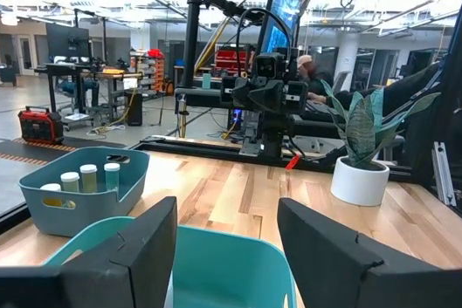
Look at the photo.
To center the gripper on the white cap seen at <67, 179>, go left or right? left
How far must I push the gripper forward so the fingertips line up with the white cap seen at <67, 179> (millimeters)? 259 mm
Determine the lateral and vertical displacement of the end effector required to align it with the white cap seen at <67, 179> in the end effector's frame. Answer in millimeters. 198 mm to the left, 103 mm down
